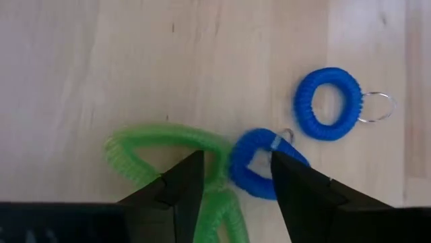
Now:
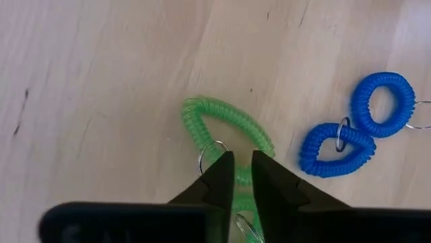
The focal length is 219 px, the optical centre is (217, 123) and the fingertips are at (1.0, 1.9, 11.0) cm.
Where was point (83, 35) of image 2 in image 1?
out of view
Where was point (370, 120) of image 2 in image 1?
[317, 124]
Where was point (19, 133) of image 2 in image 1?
out of view
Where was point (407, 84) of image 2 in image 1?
[350, 76]
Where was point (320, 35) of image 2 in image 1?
[243, 39]
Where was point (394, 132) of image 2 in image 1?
[346, 131]
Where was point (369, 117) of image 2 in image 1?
[315, 120]
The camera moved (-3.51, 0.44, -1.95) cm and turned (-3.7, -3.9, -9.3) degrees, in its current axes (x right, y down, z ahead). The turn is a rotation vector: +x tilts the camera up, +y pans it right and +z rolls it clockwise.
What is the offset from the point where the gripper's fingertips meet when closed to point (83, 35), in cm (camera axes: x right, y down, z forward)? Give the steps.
In image 1: out of view, so can't triangulate
Depth by eye ~ 9.9 cm
Right of the camera = (x - centre x) * depth / focal length = (83 - 217) * 9.9 / 219 = -6.1 cm
Down from the camera = (y - centre y) * depth / focal length = (35 - 123) * 9.9 / 219 = -4.0 cm
Offset = (right, down, depth) - fingertips = (-6.1, -4.0, 9.9) - (1.0, 1.9, 11.0) = (-7.1, -5.9, -1.1) cm
Between the fingers? no
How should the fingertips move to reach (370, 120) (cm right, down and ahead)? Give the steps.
In image 1: (317, 124)
Lens distortion: small
With the camera's turn undone = (317, 124) rotated by (3.7, 3.9, 9.3) degrees = (335, 128)
Shift in x = 335 - 370 = -35 px
Pixels from centre = 335 - 217 = 118 px
Depth = (focal length * move right - pixels from centre * move ahead) / shift = (219 * (-3.51) - 118 * (-1.95)) / (-35) = (-768.69 - (-230.1)) / (-35) = -538.59 / (-35) = 15.4 cm
Right of the camera = (x - centre x) * depth / focal length = (370 - 217) * 15.4 / 219 = 10.8 cm
Down from the camera = (y - centre y) * depth / focal length = (120 - 123) * 15.4 / 219 = -0.2 cm
Offset = (right, down, depth) - fingertips = (10.8, -0.2, 15.4) - (1.0, 1.9, 11.0) = (9.8, -2.1, 4.4) cm
Between the fingers? no
